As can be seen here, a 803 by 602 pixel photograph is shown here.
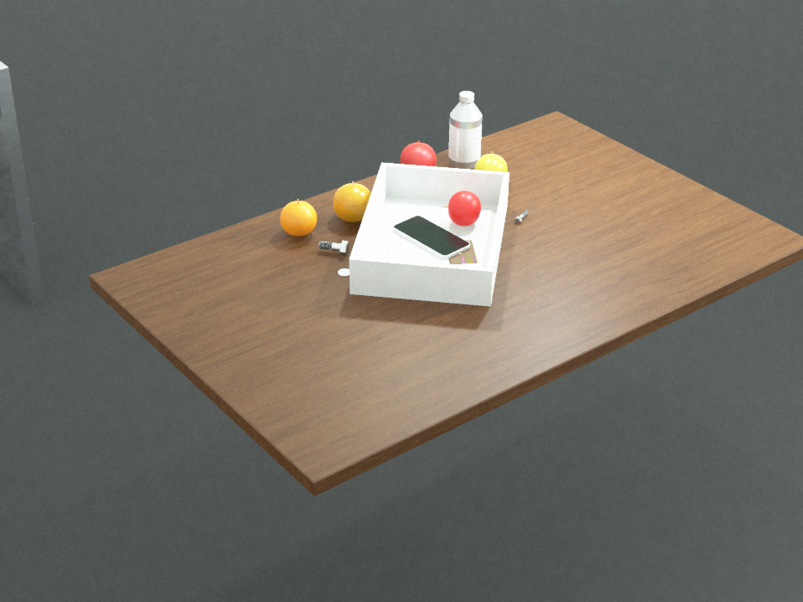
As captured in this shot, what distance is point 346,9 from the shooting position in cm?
599.9

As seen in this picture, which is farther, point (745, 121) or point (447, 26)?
point (447, 26)

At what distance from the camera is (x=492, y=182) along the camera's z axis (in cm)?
280.7

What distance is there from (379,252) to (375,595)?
85.6cm

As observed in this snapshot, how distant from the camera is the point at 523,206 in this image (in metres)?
2.84

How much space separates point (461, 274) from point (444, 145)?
2488 millimetres

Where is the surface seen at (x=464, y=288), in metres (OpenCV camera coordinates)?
(0.114, -0.022, 2.515)

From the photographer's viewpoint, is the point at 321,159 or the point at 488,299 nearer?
the point at 488,299

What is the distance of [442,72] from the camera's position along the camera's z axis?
5460 mm

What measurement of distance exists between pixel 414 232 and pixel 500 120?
246.0 centimetres

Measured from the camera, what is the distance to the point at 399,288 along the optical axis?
253.4 cm

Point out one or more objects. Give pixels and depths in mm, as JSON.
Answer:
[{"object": "bottle", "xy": [465, 133], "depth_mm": 2925}, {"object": "phone", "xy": [431, 237], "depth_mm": 2708}]

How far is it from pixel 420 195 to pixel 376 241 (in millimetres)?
190

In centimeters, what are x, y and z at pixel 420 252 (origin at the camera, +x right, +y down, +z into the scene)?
(3.6, -9.4, 267.8)

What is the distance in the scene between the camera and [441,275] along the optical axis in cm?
250.7

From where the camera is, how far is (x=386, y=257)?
2.66 metres

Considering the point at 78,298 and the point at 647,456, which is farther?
the point at 78,298

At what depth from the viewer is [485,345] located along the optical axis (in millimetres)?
2424
